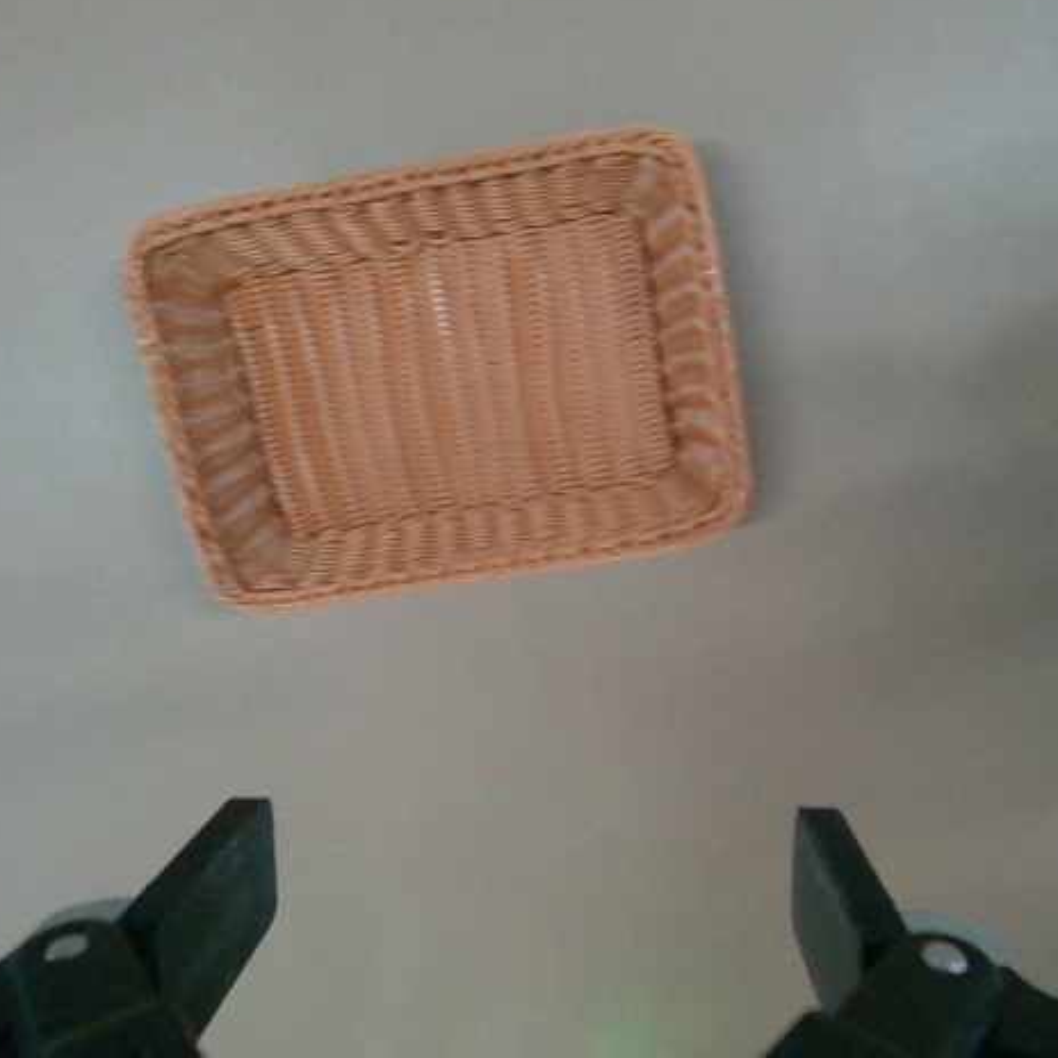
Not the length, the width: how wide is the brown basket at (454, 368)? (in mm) 244 mm.
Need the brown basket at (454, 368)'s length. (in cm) 34.3 cm.
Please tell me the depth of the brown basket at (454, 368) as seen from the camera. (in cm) 58.0 cm.
